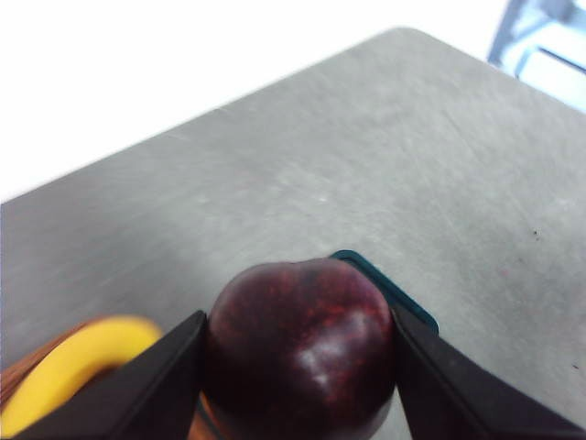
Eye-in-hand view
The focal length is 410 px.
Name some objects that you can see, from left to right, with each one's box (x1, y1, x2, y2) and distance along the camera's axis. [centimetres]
1. yellow banana: [0, 315, 161, 437], 35.2 cm
2. dark green plastic object: [330, 250, 439, 334], 51.2 cm

